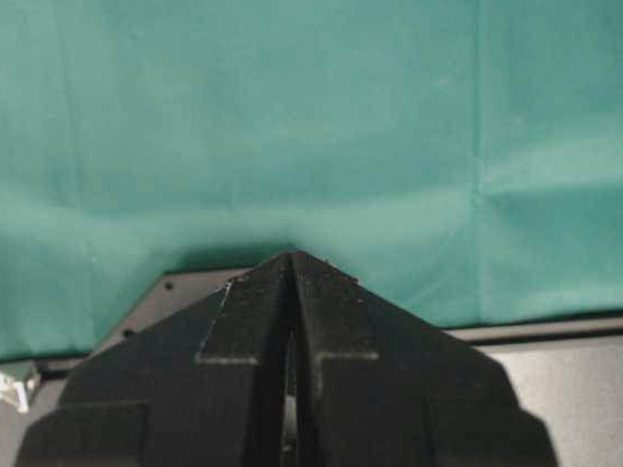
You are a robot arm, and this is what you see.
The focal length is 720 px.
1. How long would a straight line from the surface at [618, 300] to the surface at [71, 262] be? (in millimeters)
342
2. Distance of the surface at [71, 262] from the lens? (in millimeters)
436
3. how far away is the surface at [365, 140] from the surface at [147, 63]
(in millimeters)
132
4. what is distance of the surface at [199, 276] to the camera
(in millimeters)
432
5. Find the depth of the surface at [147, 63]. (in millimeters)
403
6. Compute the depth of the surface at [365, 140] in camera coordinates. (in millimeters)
422
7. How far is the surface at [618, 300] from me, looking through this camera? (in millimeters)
461
